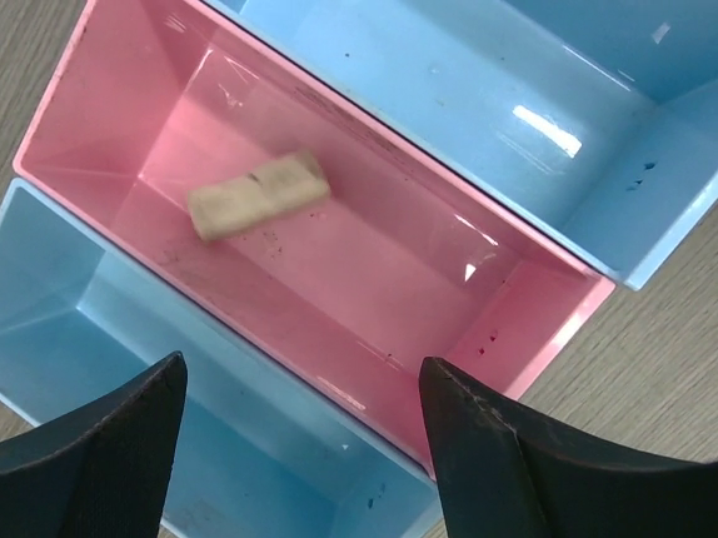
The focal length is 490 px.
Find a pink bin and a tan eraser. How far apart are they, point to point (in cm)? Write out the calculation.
Pink bin: at (165, 100), depth ≈ 20.3 cm
Tan eraser: at (285, 184), depth ≈ 19.8 cm
Difference in the image plane ≈ 6.2 cm
Depth difference = 20.3 − 19.8 = 0.5 cm
Total distance = √(difference in the image plane² + depth difference²) = √(6.2² + 0.5²) = 6.2 cm
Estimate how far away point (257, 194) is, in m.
0.197
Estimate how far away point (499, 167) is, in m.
0.193
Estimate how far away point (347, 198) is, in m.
0.206
